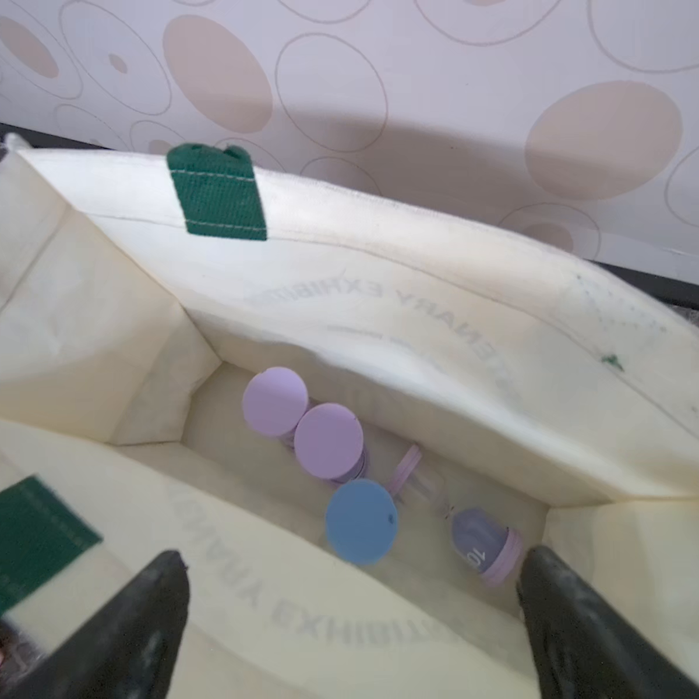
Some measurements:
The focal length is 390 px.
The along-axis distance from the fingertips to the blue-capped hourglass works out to 98 millimetres.
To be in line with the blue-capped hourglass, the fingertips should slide 4 millimetres right.
